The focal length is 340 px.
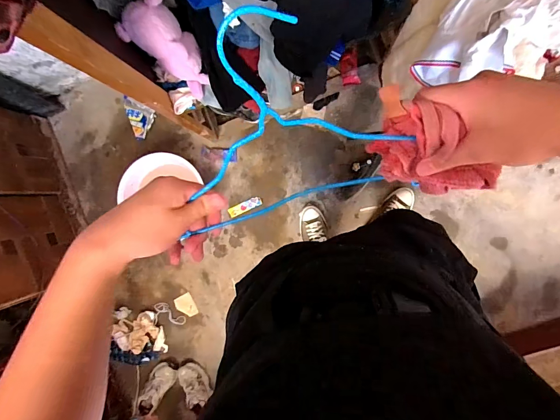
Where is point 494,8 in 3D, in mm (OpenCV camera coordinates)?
(376, -354, 598)

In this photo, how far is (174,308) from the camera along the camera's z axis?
4.897 feet

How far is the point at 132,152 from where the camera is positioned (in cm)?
153.2

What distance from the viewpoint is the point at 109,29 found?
2.547ft

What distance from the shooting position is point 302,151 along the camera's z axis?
1411 millimetres

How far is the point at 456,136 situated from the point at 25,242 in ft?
4.848

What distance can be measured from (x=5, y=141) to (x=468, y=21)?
1.502 meters

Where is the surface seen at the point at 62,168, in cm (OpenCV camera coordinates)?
(-95.9, -18.2, 149.1)

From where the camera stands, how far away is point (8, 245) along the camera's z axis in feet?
3.910

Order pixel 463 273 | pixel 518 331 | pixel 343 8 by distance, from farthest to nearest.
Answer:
1. pixel 518 331
2. pixel 343 8
3. pixel 463 273

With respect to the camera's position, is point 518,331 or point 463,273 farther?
point 518,331

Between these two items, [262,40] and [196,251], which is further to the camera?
[262,40]

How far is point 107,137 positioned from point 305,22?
1.063m

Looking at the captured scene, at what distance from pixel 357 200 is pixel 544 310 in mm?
799

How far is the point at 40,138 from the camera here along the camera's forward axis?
4.654ft

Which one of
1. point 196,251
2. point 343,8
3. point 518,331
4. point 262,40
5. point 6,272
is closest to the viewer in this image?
point 196,251

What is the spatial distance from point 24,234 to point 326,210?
116.2cm

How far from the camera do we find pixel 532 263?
1.323 m

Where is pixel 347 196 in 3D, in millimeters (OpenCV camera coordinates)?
(271, -58, 1395)

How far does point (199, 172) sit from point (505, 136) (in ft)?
4.128

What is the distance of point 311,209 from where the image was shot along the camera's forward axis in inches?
55.08

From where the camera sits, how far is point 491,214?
4.336 feet

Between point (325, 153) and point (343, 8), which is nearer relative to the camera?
point (343, 8)
